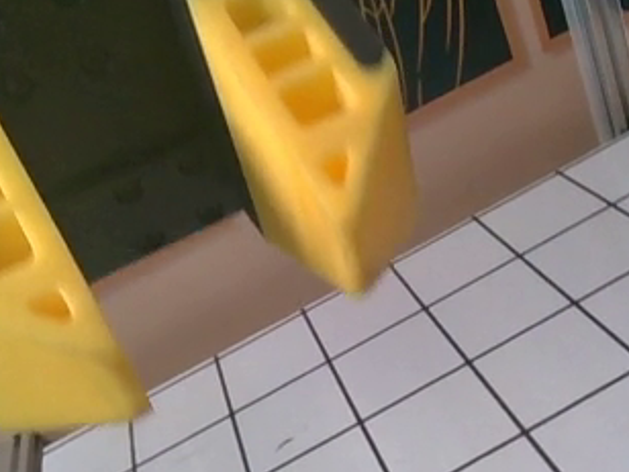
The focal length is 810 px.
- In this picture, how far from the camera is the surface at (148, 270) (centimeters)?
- Roughly 82.8 cm
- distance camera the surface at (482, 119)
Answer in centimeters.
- Roughly 86.3 cm
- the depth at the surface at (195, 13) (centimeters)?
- Roughly 15.3 cm
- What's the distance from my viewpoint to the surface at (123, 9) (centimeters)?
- Roughly 16.9 cm
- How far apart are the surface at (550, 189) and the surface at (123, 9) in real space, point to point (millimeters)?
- Roughly 703 mm
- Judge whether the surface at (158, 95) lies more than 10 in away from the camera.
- No
